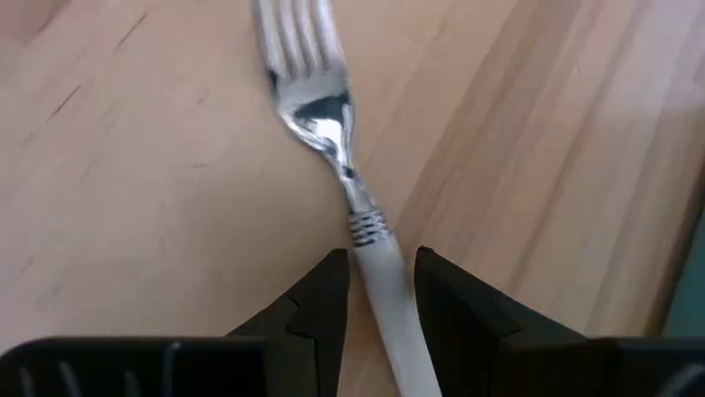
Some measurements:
fingertip distance (the shiny silver fork at (329, 131)) (mm)	42
